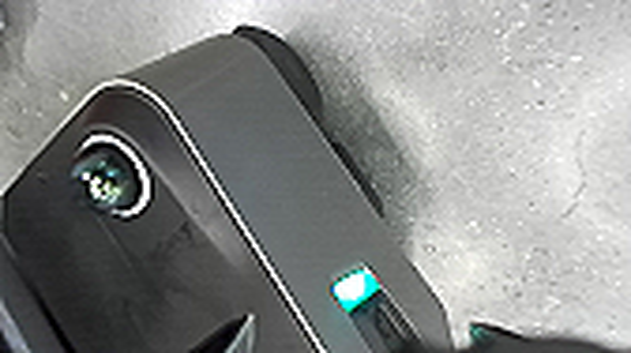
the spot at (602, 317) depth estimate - 16.7 inches
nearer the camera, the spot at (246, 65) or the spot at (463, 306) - the spot at (246, 65)
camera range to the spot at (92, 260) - 9.9 inches
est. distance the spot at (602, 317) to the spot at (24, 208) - 24.9 inches
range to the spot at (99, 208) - 7.8 inches
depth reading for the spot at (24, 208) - 10.7 inches
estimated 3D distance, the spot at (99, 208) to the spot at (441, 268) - 16.5 inches
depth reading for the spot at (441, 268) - 18.4 inches
